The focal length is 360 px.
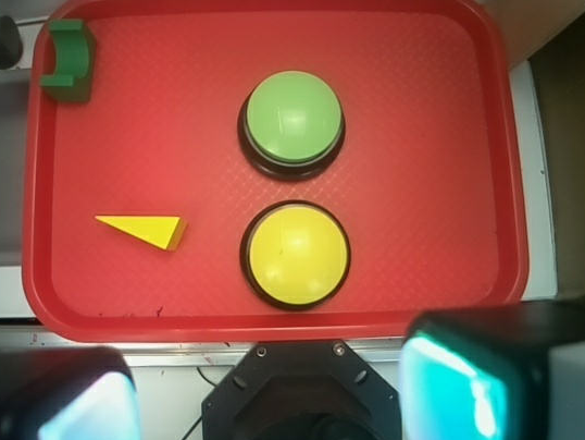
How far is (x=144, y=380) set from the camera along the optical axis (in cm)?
27.2

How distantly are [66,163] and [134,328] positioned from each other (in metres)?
0.150

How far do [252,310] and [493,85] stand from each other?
289mm

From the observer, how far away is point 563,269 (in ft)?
1.035

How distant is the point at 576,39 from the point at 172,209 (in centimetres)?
36.6

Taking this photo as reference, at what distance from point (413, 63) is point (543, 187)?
0.539 feet

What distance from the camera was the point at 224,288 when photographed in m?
0.285

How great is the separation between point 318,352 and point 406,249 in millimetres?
112

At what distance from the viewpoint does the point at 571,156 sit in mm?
308

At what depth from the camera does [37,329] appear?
0.889ft

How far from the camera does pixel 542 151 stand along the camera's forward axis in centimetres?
33.5

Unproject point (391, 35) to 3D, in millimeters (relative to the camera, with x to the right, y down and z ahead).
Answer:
(90, -167, 330)

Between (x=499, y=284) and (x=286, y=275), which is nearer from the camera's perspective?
(x=286, y=275)

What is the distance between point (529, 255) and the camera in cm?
29.9

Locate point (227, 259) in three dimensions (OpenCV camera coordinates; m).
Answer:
(-0.052, 0.032, 0.288)

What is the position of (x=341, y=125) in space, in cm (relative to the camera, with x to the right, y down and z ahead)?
(3.8, -7.2, 28.0)

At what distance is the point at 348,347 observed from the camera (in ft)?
0.871

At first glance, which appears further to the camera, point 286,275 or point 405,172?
point 405,172

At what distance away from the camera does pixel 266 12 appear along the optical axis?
1.064 feet

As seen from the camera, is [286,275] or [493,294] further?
[493,294]

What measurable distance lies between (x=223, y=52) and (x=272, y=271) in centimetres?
19.9
